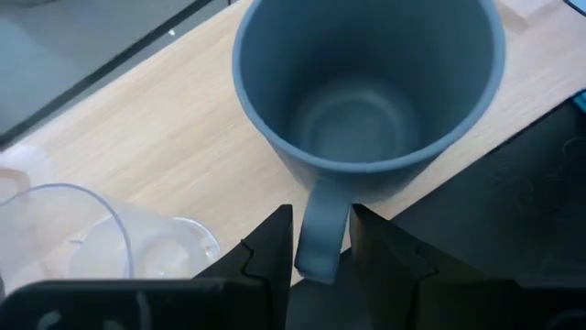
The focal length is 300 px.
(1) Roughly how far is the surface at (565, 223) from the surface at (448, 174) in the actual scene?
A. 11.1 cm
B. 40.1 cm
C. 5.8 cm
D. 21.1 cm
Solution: D.
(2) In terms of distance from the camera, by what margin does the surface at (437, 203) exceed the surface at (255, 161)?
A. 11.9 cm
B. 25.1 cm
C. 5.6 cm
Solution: A.
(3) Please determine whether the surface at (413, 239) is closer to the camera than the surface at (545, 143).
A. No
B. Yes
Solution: B.
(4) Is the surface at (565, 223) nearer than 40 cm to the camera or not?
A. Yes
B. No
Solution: A.
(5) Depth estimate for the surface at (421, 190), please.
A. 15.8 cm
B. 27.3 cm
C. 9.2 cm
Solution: A.
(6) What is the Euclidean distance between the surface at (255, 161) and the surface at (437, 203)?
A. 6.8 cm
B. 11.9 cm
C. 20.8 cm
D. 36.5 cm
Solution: C.
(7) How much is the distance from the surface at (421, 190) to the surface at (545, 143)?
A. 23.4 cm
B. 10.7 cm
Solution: A.
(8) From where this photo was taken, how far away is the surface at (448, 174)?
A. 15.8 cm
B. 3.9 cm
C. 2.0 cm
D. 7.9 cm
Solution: A.
